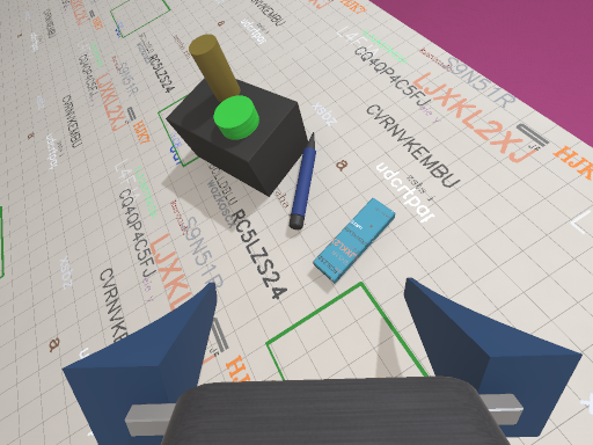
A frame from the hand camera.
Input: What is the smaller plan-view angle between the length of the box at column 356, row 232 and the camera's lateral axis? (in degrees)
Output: 45
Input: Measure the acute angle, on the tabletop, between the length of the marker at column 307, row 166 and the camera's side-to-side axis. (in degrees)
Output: 80
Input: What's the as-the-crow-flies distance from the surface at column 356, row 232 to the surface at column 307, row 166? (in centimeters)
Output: 7
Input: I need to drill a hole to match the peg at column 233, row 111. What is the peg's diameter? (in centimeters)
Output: 3
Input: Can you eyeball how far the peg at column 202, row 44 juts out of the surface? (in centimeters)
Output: 4
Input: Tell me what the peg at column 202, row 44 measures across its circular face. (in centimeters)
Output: 2
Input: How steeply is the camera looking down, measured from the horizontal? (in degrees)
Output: 63
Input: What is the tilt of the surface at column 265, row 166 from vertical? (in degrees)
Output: 0
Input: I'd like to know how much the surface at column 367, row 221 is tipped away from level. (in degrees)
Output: 0
